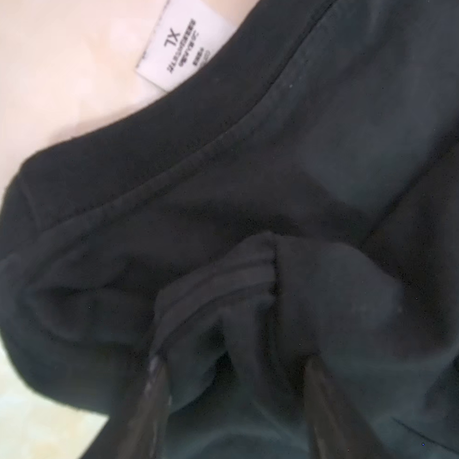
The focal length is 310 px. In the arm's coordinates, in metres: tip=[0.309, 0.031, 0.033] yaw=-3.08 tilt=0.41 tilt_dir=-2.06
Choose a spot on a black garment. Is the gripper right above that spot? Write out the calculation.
Black garment: at (407, 191)
Spot straight below the gripper: (232, 375)
Error right in the picture ≈ 0.068 m
Error up in the picture ≈ 0.049 m
Picture right, in the arm's axes = (cos(yaw), sin(yaw)) = (cos(-3.08), sin(-3.08)) = (-0.998, -0.062)
Picture up, in the arm's axes = (-sin(yaw), cos(yaw)) = (0.062, -0.998)
Move = error right × picture right + error up × picture up = 0.068 × (-0.998, -0.062) + 0.049 × (0.062, -0.998) = (-0.065, -0.053) m
New position = tip + move = (0.309, 0.031) + (-0.065, -0.053) = (0.244, -0.022) m
Length of the move = √((-0.065)² + (-0.053)²) = 0.084 m
Lined up (within 0.02 m)? 0.084 ≥ 0.02, so no
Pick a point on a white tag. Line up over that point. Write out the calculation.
White tag: at (191, 31)
Spot straight below the gripper: (232, 375)
Error right in the picture ≈ -0.008 m
Error up in the picture ≈ 0.099 m
Picture right, in the arm's axes = (cos(yaw), sin(yaw)) = (cos(-3.08), sin(-3.08)) = (-0.998, -0.062)
Picture up, in the arm's axes = (-sin(yaw), cos(yaw)) = (0.062, -0.998)
Move = error right × picture right + error up × picture up = -0.008 × (-0.998, -0.062) + 0.099 × (0.062, -0.998) = (0.014, -0.098) m
New position = tip + move = (0.309, 0.031) + (0.014, -0.098) = (0.323, -0.067) m
Length of the move = √(0.014² + (-0.098)²) = 0.099 m
Lined up before moving (within 0.02 m)? 0.099 ≥ 0.02, so no
